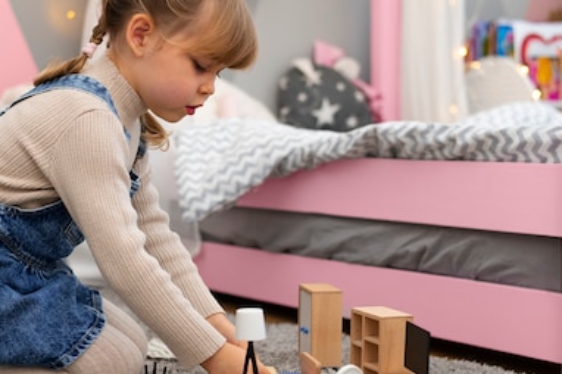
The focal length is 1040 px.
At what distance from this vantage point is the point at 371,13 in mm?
2990

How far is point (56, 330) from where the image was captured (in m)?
1.29

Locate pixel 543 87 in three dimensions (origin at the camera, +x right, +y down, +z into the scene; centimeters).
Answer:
(75, -28, 302)

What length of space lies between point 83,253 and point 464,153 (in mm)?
985

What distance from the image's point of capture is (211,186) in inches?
81.1

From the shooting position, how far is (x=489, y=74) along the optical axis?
2906mm

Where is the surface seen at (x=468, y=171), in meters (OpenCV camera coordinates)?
(0.30, -0.02, 1.66)

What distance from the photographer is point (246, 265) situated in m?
2.17

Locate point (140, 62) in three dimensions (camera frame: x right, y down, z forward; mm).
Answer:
(-178, -157, 1309)

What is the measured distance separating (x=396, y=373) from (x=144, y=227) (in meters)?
0.43

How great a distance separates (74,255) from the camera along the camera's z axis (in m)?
2.31

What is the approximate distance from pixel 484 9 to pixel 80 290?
86.2 inches

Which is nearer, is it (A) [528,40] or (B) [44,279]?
(B) [44,279]

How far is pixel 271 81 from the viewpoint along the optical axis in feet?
9.48

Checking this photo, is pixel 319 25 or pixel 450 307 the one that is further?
pixel 319 25

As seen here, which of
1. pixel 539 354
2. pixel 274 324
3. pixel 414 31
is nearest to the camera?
pixel 539 354

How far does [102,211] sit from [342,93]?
1.65 meters

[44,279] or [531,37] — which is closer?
[44,279]

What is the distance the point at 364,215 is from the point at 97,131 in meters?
0.75

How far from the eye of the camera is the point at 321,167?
6.41 ft

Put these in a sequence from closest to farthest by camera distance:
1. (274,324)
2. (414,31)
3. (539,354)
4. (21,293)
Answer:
(21,293) → (539,354) → (274,324) → (414,31)

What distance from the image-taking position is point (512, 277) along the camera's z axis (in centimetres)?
160

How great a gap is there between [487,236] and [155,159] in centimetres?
86
